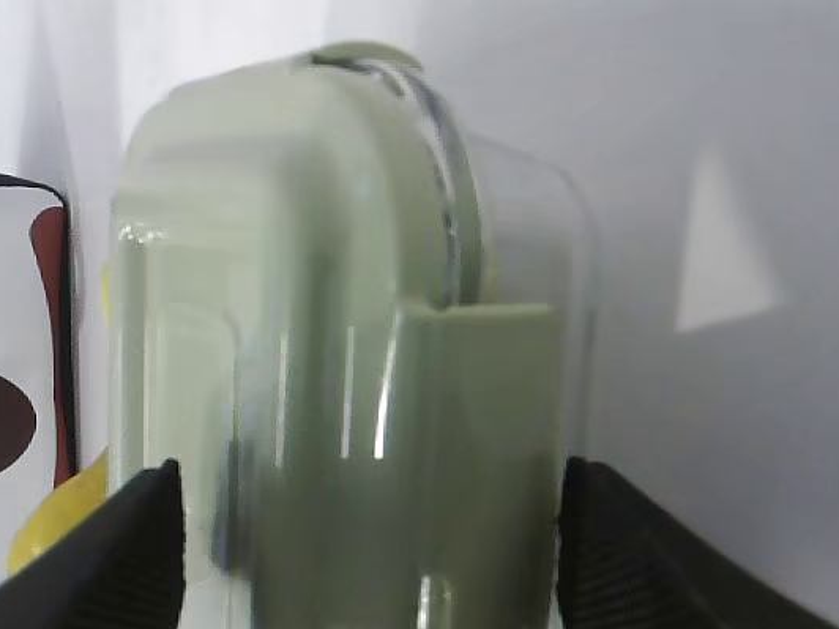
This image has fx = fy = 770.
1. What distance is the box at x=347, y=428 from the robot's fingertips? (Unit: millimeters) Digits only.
31
